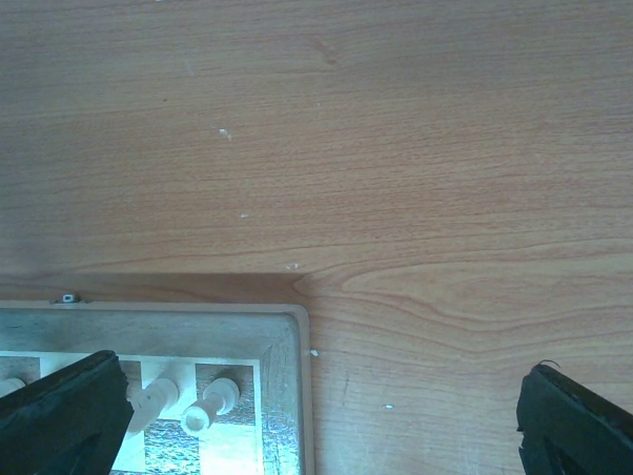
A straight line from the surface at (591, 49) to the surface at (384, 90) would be 98 mm long.
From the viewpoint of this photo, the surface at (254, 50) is 220 mm away.
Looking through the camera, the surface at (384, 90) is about 208 mm away.
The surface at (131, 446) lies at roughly 216 mm from the camera.
